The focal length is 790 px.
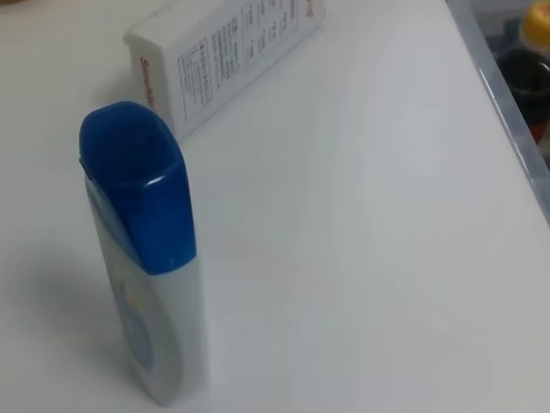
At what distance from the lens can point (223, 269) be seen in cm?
44.3

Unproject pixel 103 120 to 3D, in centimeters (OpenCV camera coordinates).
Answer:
(-6.1, -3.1, 27.9)

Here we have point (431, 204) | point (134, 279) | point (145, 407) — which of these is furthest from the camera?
point (431, 204)

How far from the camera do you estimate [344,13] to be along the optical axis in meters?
0.582

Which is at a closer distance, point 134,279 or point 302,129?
point 134,279

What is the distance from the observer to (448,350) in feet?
1.380

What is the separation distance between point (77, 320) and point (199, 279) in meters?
0.136

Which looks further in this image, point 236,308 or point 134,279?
point 236,308

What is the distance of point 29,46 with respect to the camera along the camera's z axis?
0.546 metres

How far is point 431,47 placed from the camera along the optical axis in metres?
0.563

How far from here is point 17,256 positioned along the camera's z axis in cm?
44.1

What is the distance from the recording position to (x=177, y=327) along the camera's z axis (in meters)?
0.324

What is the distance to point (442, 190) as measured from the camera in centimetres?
48.6

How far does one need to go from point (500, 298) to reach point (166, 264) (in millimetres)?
226

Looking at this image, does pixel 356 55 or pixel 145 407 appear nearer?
pixel 145 407

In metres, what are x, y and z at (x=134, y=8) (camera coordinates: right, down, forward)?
(-0.102, -0.144, 0.574)

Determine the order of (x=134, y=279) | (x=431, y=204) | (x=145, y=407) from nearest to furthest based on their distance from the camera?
1. (x=134, y=279)
2. (x=145, y=407)
3. (x=431, y=204)

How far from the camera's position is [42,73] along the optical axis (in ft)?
1.738

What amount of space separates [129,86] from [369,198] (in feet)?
0.585

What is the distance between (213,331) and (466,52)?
0.914 ft

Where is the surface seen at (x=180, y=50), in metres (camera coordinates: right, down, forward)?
(-0.053, -0.088, 0.446)

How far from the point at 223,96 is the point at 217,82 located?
18 mm

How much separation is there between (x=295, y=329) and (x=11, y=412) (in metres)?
0.150
